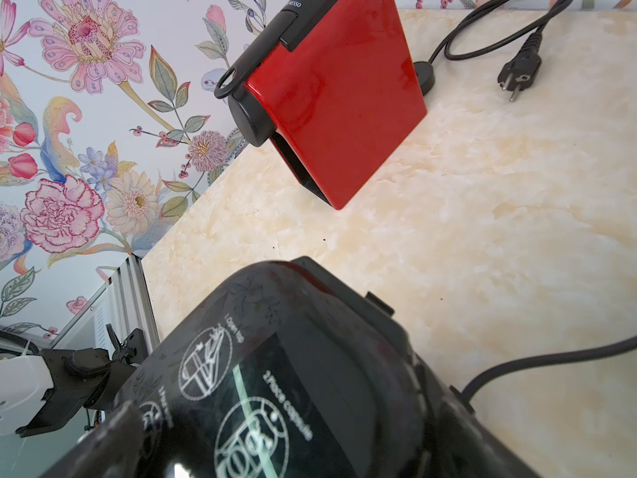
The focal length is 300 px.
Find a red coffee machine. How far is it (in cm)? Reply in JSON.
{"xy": [322, 91], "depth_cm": 32.9}
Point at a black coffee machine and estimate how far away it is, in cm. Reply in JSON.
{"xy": [284, 417], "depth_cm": 7.8}
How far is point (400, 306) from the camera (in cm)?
31.4
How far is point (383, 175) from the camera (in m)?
0.40
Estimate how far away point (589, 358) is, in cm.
22.2
